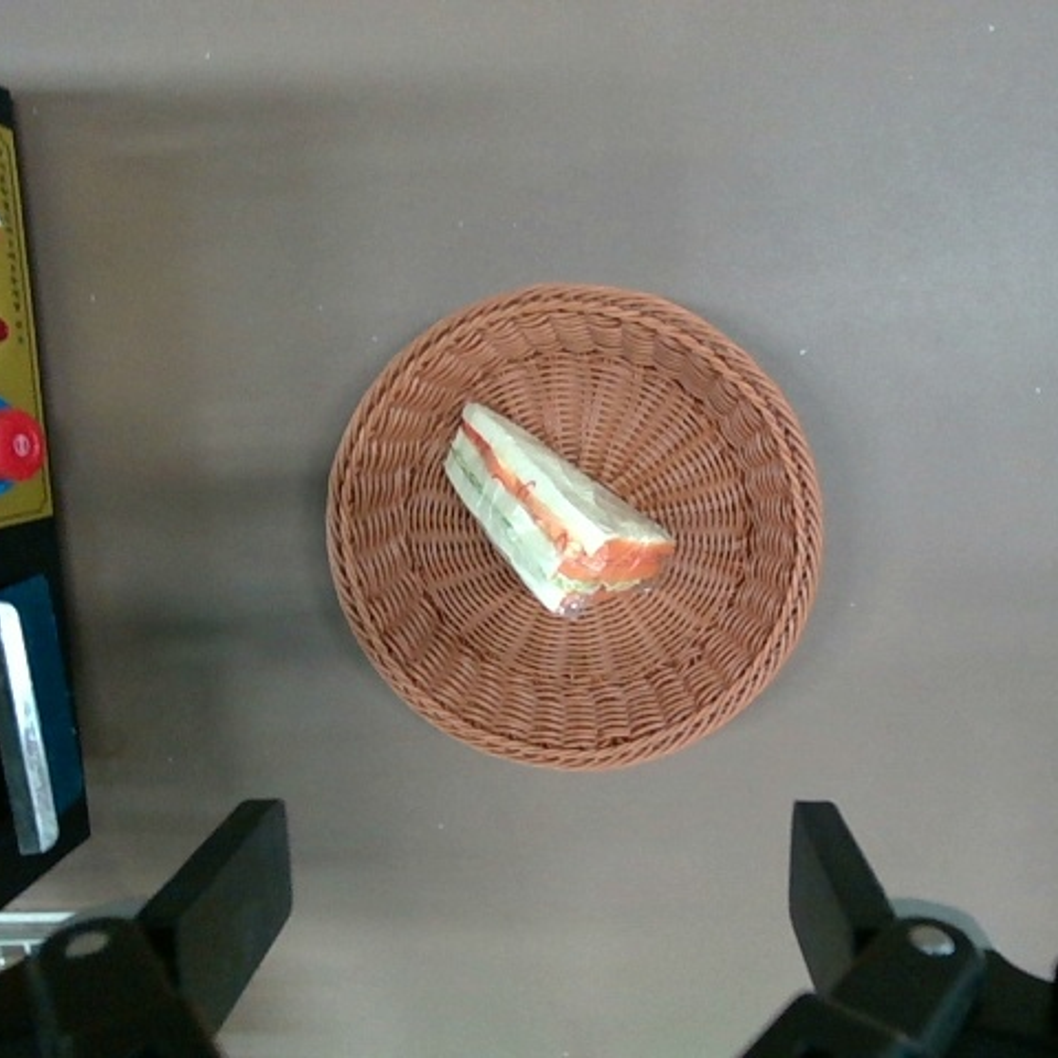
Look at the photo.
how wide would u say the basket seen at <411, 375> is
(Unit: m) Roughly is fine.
Roughly 0.29 m

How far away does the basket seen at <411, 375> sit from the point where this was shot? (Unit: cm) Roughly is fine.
Roughly 49 cm

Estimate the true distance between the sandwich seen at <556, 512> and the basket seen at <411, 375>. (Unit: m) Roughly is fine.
Roughly 0.12 m

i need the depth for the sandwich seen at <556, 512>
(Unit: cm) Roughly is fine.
Roughly 45 cm

